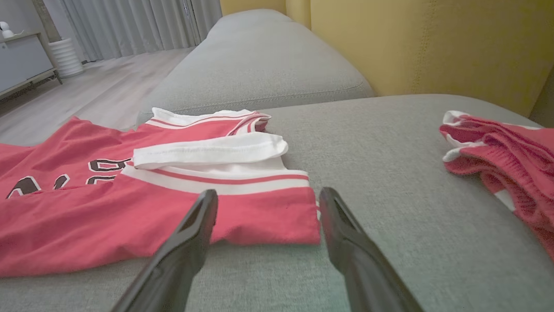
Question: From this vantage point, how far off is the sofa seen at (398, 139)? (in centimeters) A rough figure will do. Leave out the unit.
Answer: 27

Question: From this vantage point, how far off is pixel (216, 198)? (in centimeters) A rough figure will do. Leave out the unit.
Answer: 10

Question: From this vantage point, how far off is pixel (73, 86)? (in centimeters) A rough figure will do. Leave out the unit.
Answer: 234

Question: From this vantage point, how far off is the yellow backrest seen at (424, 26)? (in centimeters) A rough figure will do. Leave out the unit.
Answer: 48

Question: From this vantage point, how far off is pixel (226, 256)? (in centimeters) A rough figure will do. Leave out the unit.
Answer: 16

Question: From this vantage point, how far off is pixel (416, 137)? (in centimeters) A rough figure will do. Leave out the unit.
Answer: 28

